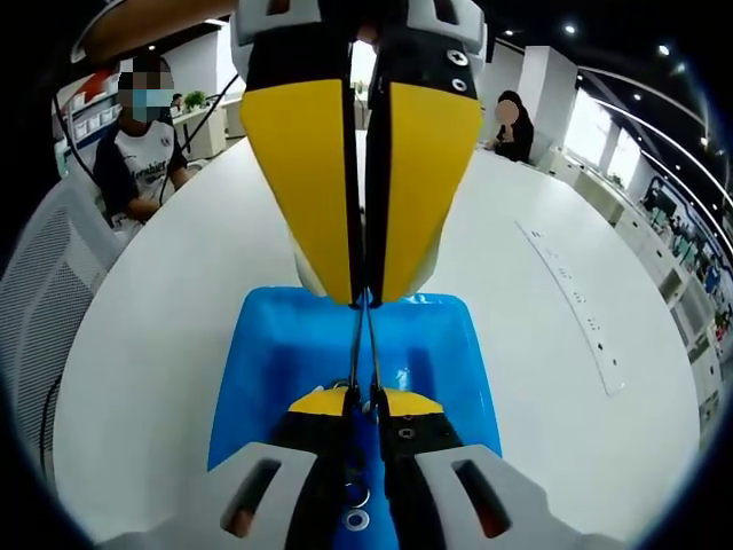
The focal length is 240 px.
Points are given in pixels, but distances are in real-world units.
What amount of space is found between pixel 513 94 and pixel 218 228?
6.975 feet

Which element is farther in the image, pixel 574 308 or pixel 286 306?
pixel 574 308

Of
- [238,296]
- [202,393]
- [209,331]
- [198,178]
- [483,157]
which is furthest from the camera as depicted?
[483,157]

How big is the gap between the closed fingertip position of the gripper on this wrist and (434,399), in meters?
0.040

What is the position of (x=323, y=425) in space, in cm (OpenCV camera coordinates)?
(-1.6, 5.0, 7.2)

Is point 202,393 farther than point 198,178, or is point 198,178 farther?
point 198,178

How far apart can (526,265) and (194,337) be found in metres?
0.345

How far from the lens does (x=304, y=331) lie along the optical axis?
14.1cm

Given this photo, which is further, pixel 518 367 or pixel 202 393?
pixel 518 367

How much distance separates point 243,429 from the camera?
8.5cm

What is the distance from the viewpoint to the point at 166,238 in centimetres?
21.8

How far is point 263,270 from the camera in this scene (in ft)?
0.658

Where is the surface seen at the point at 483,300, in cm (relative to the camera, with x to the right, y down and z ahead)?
(10.5, 1.9, 20.4)

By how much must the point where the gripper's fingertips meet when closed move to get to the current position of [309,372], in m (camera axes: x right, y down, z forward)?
(-0.042, -0.003, 0.016)

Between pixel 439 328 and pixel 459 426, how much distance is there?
0.060 m

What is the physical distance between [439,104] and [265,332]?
134mm

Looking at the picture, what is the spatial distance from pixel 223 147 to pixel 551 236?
3.788 m

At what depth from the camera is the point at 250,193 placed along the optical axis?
298mm

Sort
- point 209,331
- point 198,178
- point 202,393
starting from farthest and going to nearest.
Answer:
point 198,178 > point 209,331 > point 202,393

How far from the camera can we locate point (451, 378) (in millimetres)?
122

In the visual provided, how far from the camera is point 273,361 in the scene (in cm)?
13.9

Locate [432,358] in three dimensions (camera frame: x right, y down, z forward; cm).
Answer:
(4.1, 5.1, 14.9)

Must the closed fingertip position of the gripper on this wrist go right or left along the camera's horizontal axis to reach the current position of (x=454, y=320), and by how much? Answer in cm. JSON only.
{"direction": "right", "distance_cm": 4.3}

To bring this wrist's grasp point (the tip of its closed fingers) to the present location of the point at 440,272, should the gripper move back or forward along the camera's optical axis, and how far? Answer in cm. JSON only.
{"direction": "forward", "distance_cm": 9.8}

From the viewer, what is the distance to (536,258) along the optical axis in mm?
264

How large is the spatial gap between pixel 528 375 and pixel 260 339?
0.195 meters

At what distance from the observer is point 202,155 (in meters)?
2.322
